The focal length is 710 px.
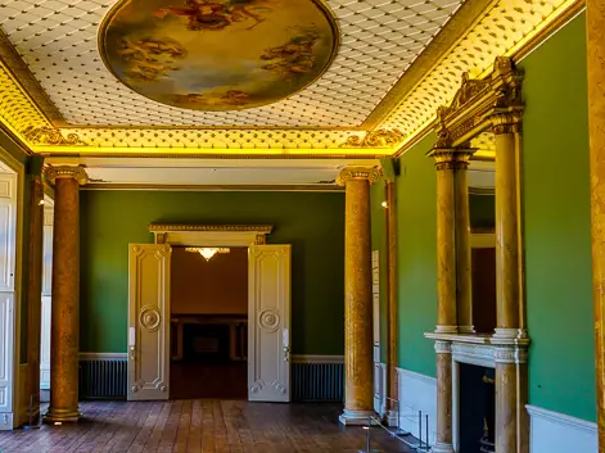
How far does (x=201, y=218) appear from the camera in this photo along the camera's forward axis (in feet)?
44.5

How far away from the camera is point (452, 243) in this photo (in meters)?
8.45

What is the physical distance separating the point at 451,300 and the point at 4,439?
18.8 feet

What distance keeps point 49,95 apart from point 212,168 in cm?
350

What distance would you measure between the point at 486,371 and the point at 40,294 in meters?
6.58

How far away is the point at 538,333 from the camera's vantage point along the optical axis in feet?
20.6

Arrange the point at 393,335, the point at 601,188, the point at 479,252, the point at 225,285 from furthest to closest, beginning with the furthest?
the point at 225,285, the point at 479,252, the point at 393,335, the point at 601,188

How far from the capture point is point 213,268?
21196mm

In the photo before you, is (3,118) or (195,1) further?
(3,118)

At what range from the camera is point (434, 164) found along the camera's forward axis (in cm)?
912

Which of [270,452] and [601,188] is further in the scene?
[270,452]

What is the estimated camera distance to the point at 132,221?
13384mm

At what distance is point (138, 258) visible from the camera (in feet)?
42.9

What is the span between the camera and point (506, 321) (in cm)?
665

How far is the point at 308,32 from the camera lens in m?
6.76

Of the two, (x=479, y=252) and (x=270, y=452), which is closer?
(x=270, y=452)

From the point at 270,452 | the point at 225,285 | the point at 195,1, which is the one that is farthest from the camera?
the point at 225,285

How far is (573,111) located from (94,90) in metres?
5.19

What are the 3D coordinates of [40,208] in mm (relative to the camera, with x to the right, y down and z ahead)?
(-4058, -286, 10569)

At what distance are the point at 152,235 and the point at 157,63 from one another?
6540mm

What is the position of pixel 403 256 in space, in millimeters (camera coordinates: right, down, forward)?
(1436, 437, 10629)

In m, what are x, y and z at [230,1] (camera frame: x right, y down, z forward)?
(-0.62, -1.89, 6.03)

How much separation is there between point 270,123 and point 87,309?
5.65 m
